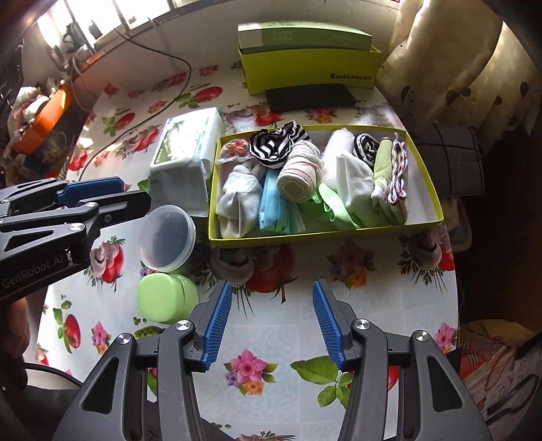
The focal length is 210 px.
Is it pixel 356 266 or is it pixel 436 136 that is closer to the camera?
pixel 356 266

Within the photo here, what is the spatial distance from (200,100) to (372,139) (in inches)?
13.95

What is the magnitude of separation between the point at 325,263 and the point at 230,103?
0.339m

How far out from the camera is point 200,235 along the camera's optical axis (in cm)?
24.2

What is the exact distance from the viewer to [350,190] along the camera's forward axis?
19.7 cm

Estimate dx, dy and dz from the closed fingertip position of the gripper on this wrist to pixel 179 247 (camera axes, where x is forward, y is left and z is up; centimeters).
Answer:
(5.8, 9.0, 2.0)

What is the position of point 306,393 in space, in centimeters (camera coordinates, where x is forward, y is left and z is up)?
(17.5, -3.9, -17.8)

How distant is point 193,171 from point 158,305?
0.492 feet

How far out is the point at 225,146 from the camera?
255mm

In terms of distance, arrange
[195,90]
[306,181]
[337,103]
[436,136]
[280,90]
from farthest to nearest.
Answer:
1. [436,136]
2. [195,90]
3. [280,90]
4. [337,103]
5. [306,181]

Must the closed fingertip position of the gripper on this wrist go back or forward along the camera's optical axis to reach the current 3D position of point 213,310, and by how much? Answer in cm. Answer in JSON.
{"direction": "back", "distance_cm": 3.9}

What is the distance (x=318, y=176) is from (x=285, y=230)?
0.226ft

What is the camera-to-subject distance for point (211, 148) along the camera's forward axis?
0.243m

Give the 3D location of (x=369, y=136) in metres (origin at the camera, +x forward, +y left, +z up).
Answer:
(0.246, -0.138, 0.131)

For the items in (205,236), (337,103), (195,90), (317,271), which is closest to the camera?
(317,271)

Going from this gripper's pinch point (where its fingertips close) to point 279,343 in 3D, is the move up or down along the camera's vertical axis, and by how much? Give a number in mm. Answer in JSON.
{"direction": "down", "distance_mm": 84}

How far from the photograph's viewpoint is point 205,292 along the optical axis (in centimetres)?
22.8

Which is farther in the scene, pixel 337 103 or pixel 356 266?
pixel 337 103

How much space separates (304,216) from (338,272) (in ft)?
0.242

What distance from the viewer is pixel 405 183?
0.627 feet

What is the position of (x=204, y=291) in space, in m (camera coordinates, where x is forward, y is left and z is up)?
(0.229, 0.077, -0.071)

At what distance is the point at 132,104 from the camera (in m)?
0.419

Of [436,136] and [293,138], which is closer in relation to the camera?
[293,138]

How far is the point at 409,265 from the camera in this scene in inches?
8.33

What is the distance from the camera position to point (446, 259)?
20.1 centimetres

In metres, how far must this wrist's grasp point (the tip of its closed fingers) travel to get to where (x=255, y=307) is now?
0.101

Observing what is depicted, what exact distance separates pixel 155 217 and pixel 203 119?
0.150 m
